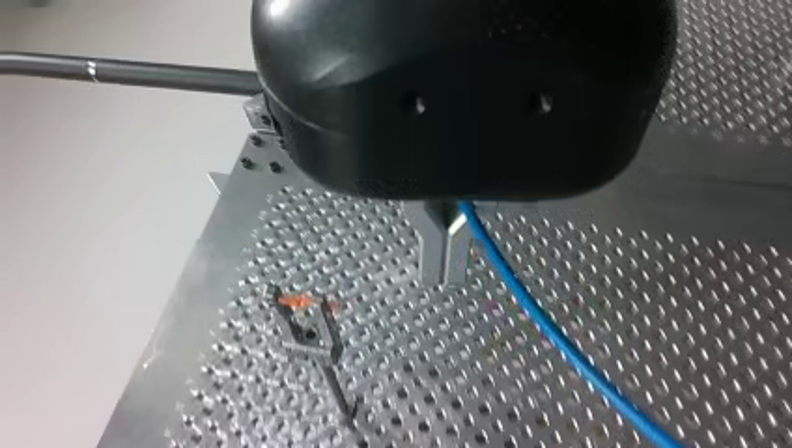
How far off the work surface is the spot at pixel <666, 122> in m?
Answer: 0.000
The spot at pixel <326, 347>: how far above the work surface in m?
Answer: 0.124
